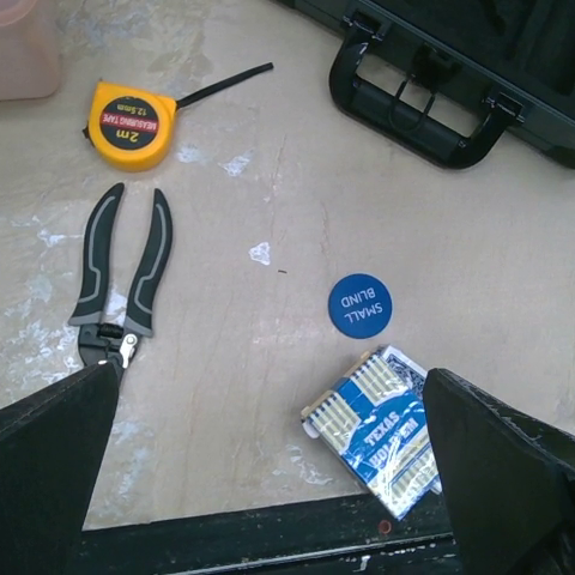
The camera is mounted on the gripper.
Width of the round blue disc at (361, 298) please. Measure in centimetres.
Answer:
Approx. 4.8 cm
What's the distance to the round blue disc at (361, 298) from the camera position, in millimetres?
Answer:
Approx. 390 mm
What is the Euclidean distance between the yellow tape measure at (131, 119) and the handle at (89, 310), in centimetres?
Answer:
Approx. 13.7 cm
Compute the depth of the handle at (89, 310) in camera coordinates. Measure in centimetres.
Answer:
Approx. 34.9 cm
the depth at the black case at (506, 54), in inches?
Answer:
Approx. 15.6 in
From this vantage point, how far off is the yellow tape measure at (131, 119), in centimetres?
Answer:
Approx. 36.2 cm
